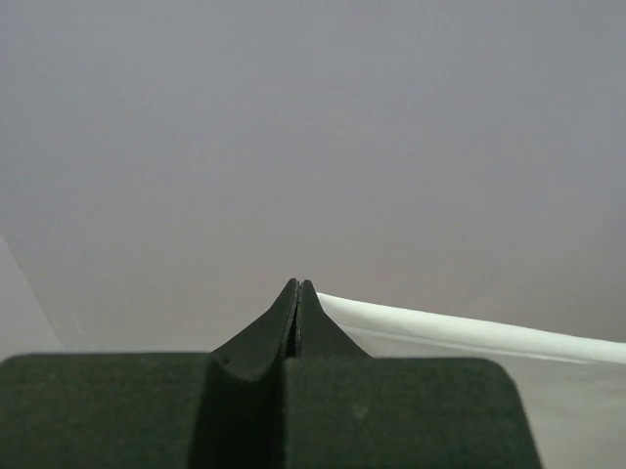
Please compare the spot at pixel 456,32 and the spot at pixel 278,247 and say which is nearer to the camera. the spot at pixel 456,32
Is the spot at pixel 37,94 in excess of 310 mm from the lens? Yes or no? yes
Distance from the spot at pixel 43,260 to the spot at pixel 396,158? 514 mm
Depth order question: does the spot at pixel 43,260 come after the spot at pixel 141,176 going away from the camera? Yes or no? yes
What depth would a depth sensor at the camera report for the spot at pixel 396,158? 473 mm
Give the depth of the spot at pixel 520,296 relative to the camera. 644 mm
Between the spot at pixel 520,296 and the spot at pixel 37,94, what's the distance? 731 mm
